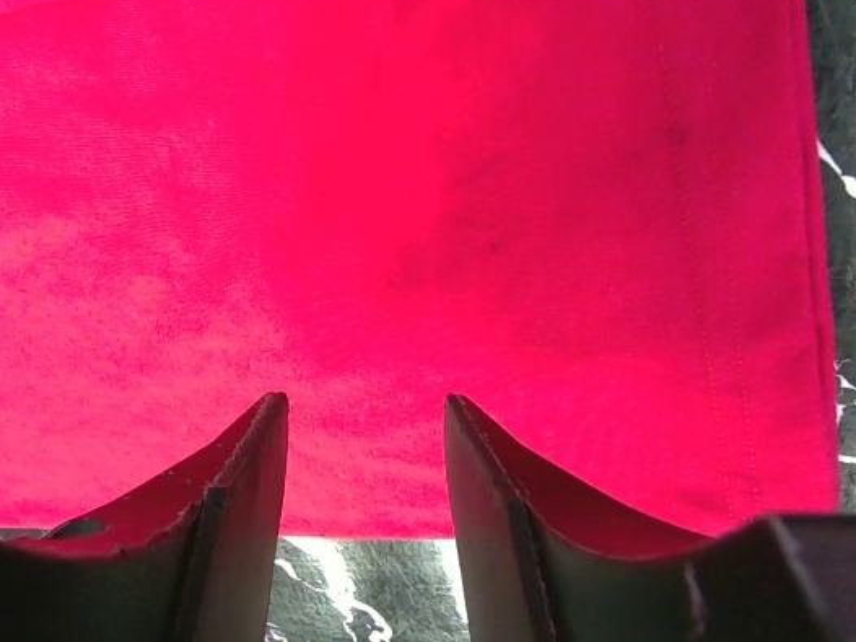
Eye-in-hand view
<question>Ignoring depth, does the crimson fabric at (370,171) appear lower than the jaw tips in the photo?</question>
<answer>no</answer>
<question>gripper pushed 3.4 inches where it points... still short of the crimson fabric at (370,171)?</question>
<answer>no</answer>
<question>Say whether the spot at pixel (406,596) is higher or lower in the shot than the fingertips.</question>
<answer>lower</answer>
